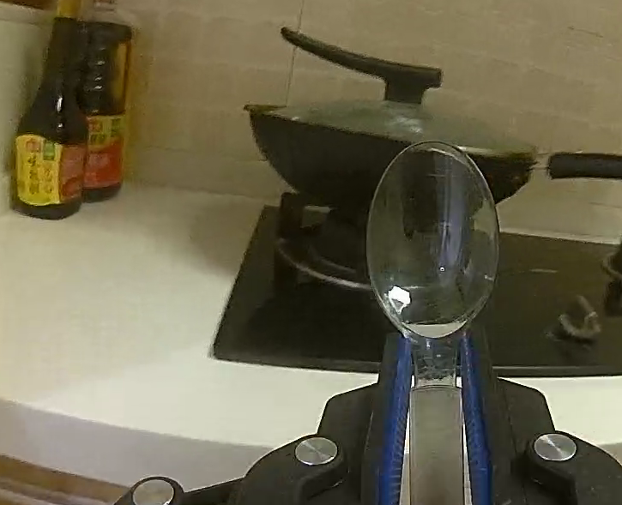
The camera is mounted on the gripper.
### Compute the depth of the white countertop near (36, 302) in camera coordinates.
The depth is 414 millimeters.

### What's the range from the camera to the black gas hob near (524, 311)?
Depth: 497 millimeters.

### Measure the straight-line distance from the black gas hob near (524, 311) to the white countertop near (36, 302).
About 463 millimeters, straight-line.

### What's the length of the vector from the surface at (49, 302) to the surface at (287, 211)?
Estimated: 286 millimeters.

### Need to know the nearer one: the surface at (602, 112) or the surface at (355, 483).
The surface at (355, 483) is closer to the camera.

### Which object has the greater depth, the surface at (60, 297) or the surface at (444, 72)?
The surface at (444, 72) is more distant.

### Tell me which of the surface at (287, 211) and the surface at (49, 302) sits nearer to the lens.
It's the surface at (49, 302).

